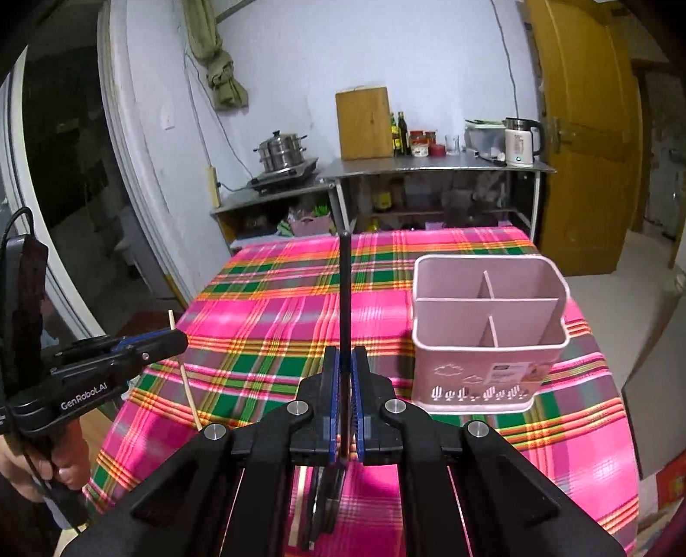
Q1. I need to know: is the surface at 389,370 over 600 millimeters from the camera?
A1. No.

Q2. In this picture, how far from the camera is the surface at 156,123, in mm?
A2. I'd say 918 millimeters.

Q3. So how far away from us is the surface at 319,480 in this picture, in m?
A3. 0.213 meters, roughly.

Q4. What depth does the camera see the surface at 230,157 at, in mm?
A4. 1487 millimeters, roughly.

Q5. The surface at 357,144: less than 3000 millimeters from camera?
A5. Yes.

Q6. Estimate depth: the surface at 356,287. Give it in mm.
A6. Depth: 472 millimeters.

